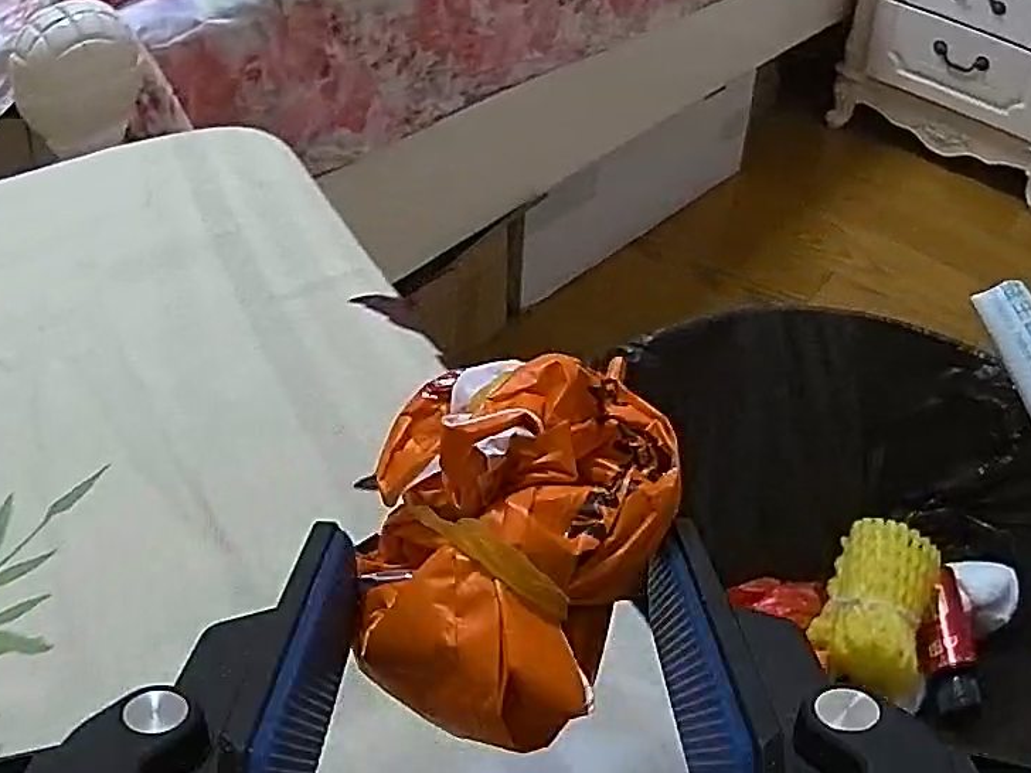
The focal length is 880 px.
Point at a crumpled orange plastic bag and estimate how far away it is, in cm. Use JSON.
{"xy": [519, 537], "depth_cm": 10.5}
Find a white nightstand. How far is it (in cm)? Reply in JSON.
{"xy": [972, 41], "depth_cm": 154.9}
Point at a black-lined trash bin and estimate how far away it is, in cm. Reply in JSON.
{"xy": [802, 367], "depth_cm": 40.1}
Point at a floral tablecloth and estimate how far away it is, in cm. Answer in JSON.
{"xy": [51, 324], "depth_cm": 26.8}
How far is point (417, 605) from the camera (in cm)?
10.1
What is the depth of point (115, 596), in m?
0.191
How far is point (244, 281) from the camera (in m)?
0.294
